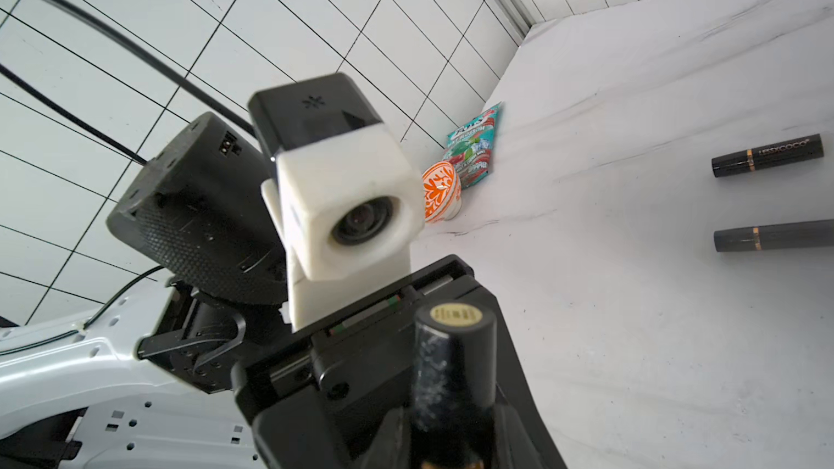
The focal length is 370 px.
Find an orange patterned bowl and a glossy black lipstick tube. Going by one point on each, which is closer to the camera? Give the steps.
Orange patterned bowl: pixel (440, 175), depth: about 67.0 cm
Glossy black lipstick tube: pixel (796, 150), depth: about 33.2 cm
Comparison: 33.2 < 67.0
Answer: glossy black lipstick tube
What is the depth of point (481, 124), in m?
0.70
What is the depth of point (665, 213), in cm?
40.2
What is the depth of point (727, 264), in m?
0.34
